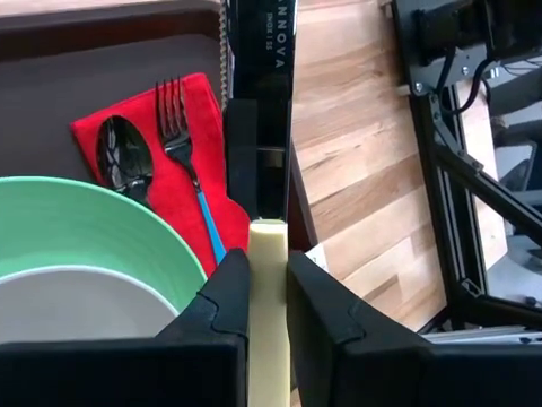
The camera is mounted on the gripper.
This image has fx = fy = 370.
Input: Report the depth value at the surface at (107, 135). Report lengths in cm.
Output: Roughly 24.1 cm from the viewpoint.
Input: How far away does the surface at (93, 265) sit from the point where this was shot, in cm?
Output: Roughly 25.5 cm.
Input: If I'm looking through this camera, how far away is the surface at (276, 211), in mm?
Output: 94 mm.
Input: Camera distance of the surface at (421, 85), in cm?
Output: Estimated at 44.7 cm.
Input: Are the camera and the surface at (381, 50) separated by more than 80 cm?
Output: No.
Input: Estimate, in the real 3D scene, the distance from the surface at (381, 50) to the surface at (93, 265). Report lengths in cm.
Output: The distance is about 38.8 cm.
